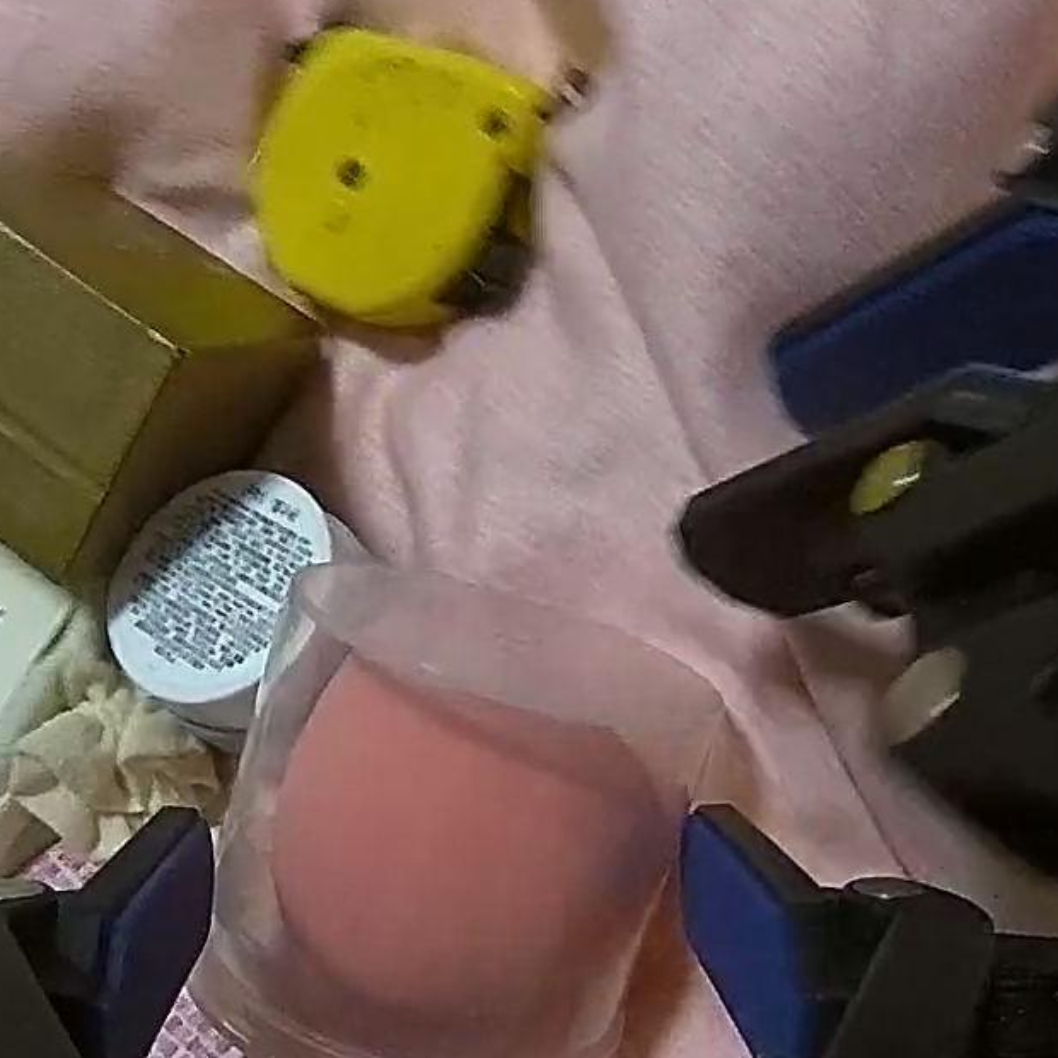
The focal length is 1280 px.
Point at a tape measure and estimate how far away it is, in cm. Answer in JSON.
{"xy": [400, 159], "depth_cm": 20.4}
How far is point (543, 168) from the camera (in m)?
0.195
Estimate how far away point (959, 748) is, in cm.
7.0
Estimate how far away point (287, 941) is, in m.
0.139
